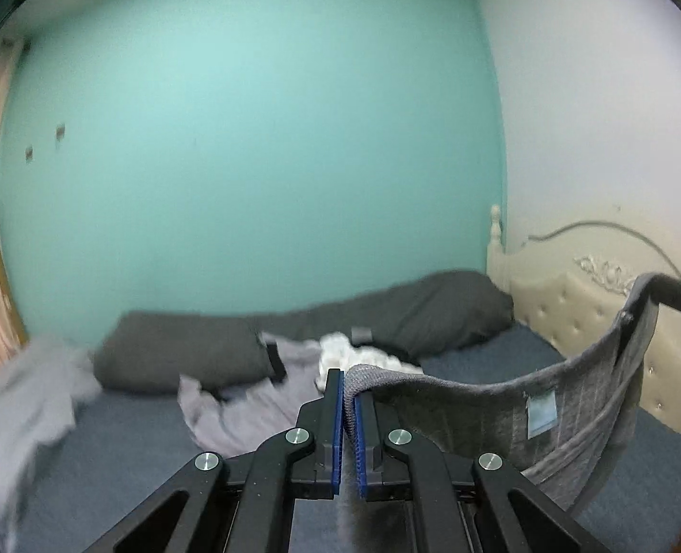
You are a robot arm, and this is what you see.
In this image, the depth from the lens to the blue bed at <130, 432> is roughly 0.640 m.
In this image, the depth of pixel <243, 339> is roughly 0.931 m.
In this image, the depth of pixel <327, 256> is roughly 1.186 m.
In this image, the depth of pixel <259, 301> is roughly 1.145 m.
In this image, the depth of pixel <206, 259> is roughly 1.054 m.
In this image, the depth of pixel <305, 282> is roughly 1.184 m.
